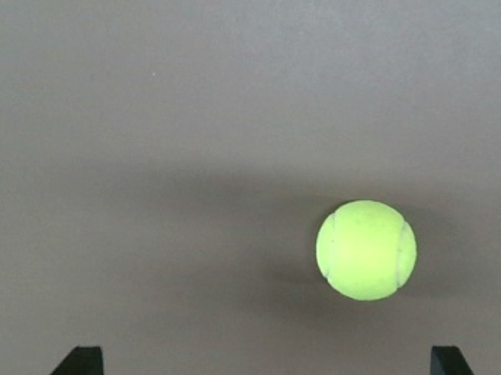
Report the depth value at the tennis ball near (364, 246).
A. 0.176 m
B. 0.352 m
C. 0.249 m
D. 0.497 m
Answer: B
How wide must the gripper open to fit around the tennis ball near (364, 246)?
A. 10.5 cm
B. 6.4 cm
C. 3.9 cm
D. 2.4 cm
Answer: B
